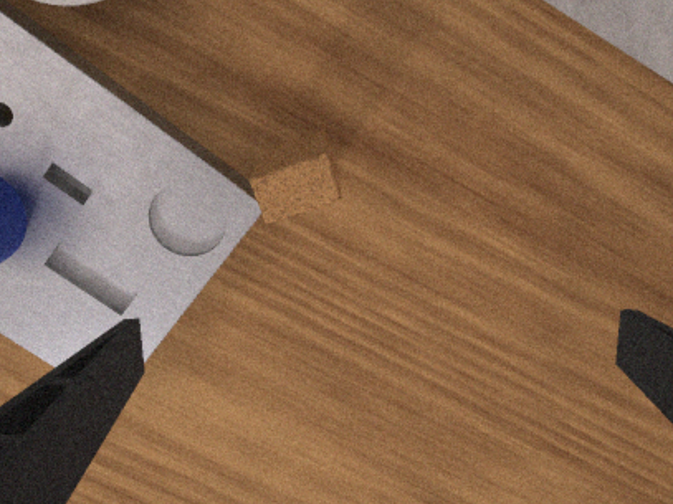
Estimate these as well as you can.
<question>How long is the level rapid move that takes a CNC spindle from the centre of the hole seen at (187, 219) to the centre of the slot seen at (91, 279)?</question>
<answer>0.06 metres.</answer>
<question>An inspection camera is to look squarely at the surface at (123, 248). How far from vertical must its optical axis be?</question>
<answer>0 deg.</answer>
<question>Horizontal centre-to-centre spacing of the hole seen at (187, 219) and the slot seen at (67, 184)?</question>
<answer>0.06 metres.</answer>
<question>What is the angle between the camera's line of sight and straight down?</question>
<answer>19 deg.</answer>
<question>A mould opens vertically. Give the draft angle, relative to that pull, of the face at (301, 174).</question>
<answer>89 deg.</answer>
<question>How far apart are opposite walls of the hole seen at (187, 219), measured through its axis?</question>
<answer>0.04 metres.</answer>
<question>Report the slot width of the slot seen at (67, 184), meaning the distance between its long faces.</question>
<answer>0.01 metres.</answer>
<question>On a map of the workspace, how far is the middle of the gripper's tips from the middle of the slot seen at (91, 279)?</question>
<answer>0.14 metres.</answer>
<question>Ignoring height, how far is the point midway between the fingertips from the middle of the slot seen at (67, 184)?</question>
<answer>0.14 metres.</answer>
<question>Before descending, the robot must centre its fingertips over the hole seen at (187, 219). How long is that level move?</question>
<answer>0.08 metres.</answer>
